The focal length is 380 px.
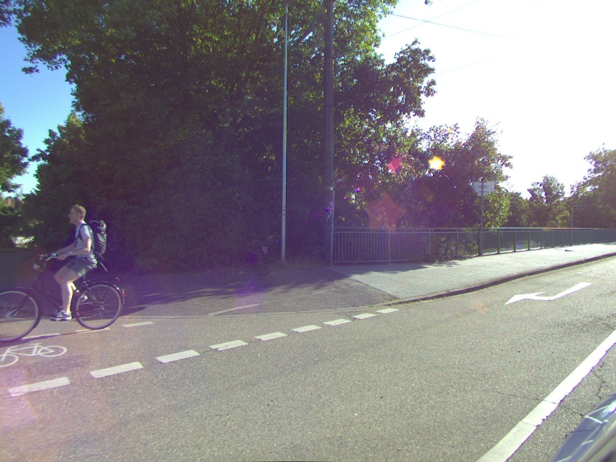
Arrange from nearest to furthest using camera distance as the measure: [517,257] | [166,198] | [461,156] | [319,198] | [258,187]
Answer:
1. [166,198]
2. [258,187]
3. [319,198]
4. [517,257]
5. [461,156]

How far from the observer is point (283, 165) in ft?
49.7

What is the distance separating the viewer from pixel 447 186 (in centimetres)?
1931

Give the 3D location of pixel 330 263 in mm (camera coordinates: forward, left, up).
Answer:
(13073, -763, -1083)

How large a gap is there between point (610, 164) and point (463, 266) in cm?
6179

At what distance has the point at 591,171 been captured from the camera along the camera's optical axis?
6357 cm

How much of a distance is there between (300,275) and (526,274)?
7.09 metres

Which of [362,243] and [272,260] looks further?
[362,243]

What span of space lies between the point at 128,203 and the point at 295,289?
6.44 metres

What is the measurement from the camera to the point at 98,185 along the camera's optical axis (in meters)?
11.9

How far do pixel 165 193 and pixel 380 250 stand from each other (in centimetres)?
776

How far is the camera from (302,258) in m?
14.2

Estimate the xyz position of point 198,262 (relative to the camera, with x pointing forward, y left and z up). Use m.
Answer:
(11.92, 3.46, -0.96)

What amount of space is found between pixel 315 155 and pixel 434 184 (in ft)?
26.5

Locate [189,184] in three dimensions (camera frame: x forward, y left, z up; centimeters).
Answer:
(1169, 367, 139)

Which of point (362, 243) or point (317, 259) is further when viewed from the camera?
point (362, 243)

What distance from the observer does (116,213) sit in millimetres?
11271

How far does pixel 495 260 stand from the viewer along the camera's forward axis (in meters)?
15.6

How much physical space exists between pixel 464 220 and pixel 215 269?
1381 centimetres

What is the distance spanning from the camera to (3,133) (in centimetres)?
2694

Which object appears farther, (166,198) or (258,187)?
(258,187)

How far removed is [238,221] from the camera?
12.3 meters

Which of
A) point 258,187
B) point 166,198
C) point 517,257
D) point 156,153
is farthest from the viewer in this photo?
point 517,257
